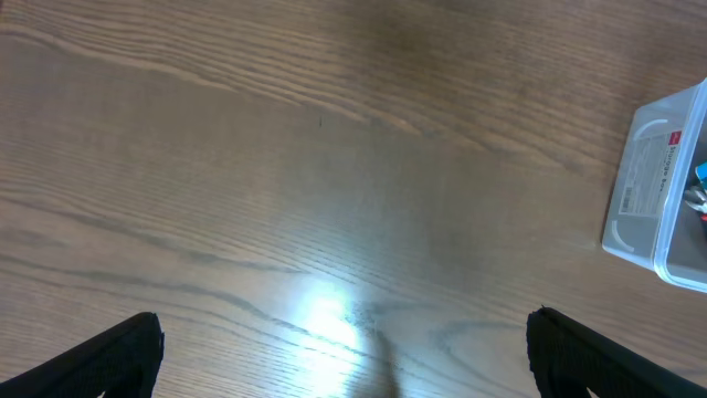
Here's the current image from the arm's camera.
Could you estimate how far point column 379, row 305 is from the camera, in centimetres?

40.7

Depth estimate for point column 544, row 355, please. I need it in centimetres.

8.6

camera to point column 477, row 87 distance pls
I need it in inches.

15.6

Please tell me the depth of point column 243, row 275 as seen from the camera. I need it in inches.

16.2

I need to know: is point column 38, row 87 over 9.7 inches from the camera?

Yes

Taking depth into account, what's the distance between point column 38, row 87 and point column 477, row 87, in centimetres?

50.6

